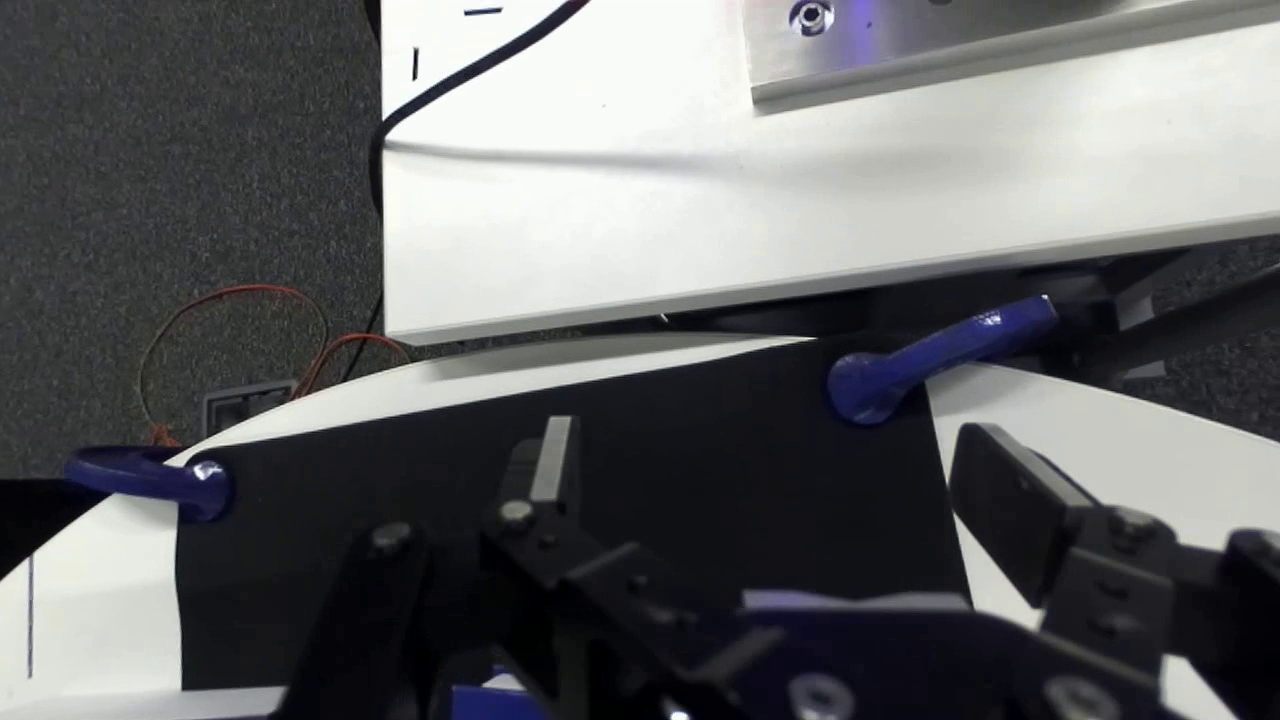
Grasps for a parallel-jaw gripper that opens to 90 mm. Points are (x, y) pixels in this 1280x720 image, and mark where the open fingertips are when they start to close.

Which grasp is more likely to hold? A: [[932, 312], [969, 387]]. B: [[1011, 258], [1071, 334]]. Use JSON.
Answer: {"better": "A", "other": "blocked"}

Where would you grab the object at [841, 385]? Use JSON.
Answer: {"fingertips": [[911, 317], [964, 397]]}

